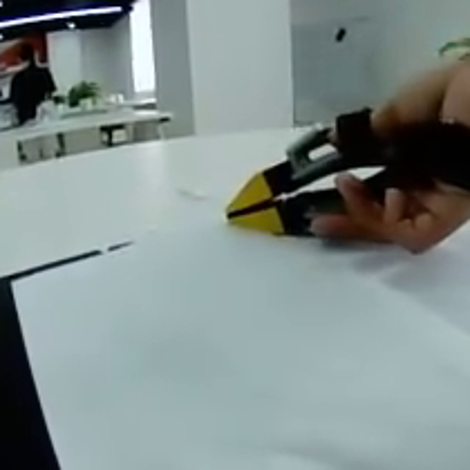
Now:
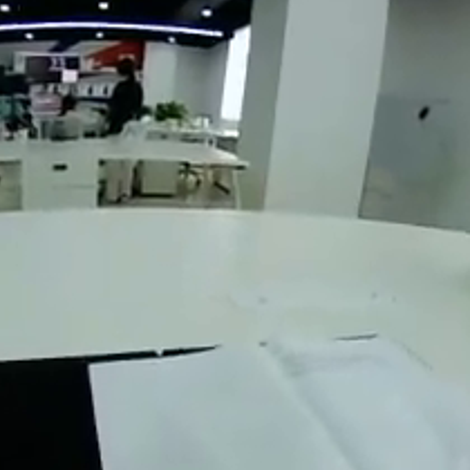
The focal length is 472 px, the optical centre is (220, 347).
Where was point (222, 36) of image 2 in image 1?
[122, 11]
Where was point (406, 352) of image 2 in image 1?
hidden
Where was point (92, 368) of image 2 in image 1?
[17, 284]
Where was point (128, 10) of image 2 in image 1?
[23, 3]
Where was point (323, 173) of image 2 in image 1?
[250, 113]
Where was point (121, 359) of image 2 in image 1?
[56, 266]
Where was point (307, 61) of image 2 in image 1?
[213, 4]
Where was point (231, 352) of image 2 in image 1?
[197, 229]
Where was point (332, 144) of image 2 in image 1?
[254, 82]
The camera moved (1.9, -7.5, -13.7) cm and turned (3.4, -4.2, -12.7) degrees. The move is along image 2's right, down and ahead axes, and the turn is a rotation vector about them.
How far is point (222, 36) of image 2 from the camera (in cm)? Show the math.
In image 1: (122, 11)
Lens distortion: too large to triangulate
Depth by eye ~ 583.8 cm
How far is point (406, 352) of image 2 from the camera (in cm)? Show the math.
In image 1: hidden, so can't triangulate
Depth by eye ~ 54.6 cm
